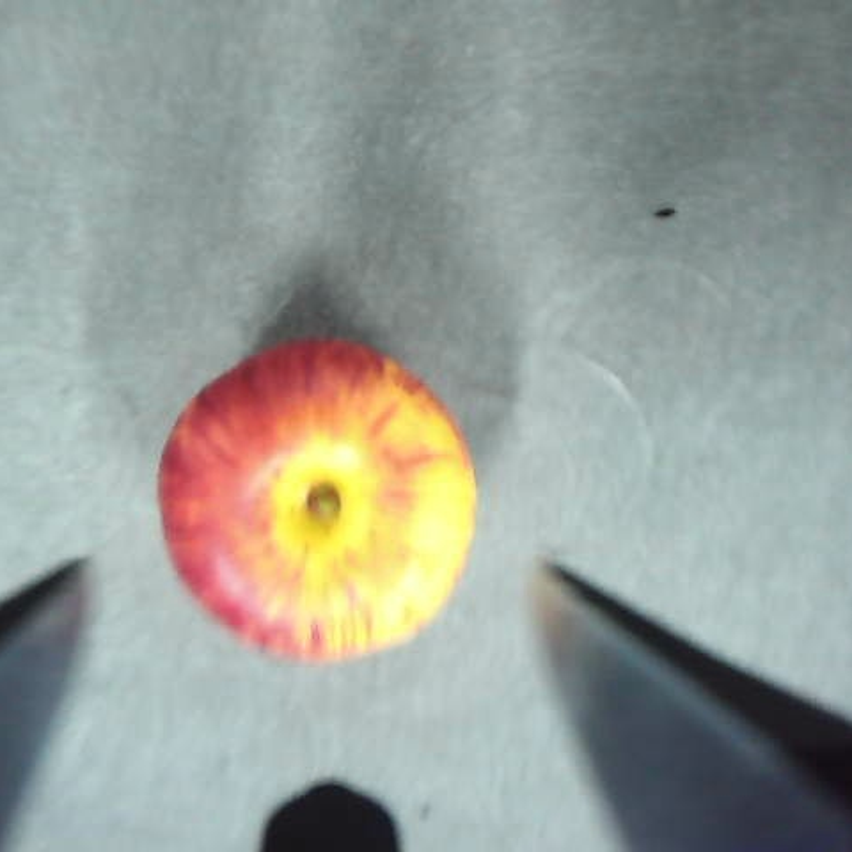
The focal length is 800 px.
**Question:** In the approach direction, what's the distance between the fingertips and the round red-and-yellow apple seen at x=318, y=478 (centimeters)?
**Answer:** 4.2 centimeters

